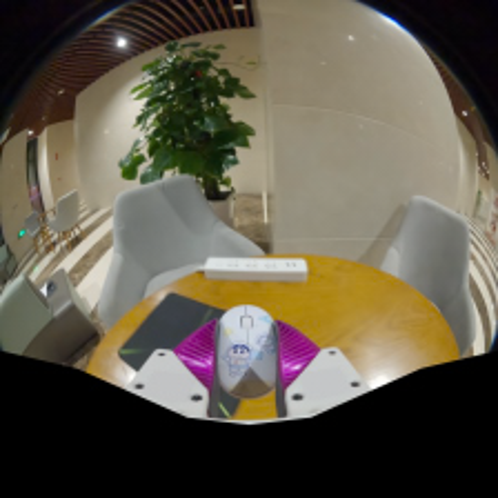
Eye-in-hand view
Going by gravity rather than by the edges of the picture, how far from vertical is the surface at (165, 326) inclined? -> 90°
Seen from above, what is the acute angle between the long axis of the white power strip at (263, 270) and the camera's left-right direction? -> 5°
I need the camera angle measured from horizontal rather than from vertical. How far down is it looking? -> 34°
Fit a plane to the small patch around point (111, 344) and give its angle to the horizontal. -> 0°
